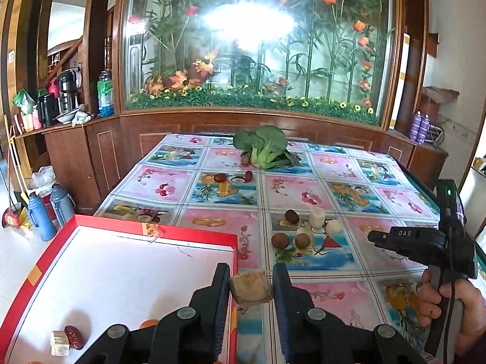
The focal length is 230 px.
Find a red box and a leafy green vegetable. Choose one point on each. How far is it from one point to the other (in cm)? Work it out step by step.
Red box: pixel (76, 224), depth ≈ 28.6 cm
Leafy green vegetable: pixel (262, 147), depth ≈ 52.2 cm
Gap in the image plane ≈ 34.6 cm
Depth gap = 52.2 - 28.6 = 23.6 cm
Total distance = √(gap in the image plane² + depth gap²) = √(34.6² + 23.6²) = 41.9 cm
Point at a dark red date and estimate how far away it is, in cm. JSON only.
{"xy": [74, 336], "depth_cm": 15.4}
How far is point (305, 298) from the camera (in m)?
0.088
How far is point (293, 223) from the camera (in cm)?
37.7
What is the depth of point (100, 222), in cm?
29.4
